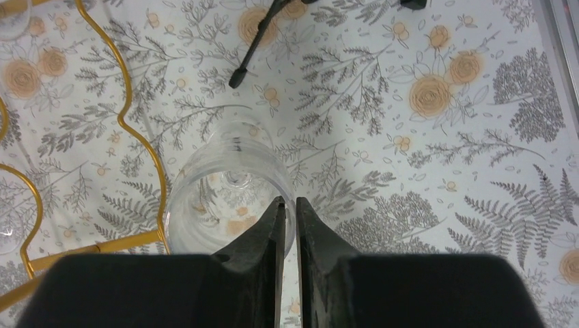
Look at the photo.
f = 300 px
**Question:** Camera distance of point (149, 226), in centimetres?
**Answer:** around 33.1 cm

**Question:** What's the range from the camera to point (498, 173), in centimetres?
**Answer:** around 29.6 cm

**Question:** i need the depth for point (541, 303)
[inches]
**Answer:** around 12.3 in

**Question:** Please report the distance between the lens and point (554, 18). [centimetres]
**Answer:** around 27.3 cm

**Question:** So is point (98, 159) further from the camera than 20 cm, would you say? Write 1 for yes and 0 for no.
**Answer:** 1

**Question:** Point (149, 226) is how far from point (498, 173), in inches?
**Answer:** around 14.8 in

